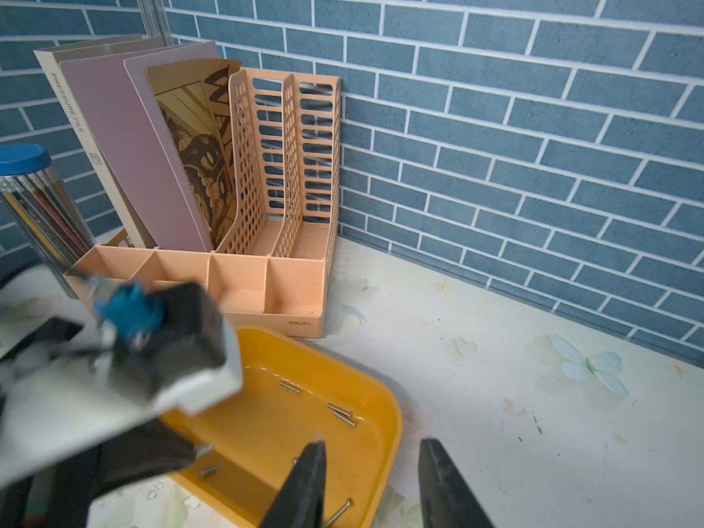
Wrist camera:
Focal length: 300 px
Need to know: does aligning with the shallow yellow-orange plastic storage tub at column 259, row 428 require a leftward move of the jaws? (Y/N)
Y

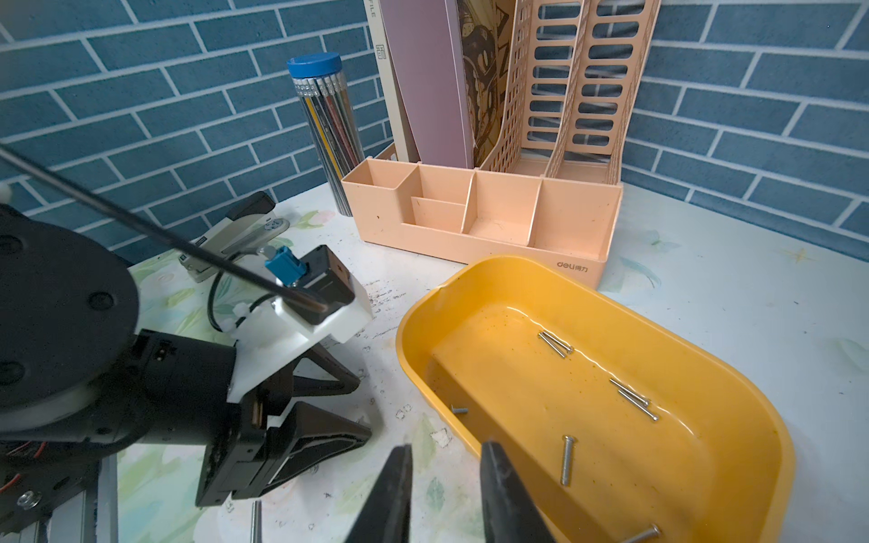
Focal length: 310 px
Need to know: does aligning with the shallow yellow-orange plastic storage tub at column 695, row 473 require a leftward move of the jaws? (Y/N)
N

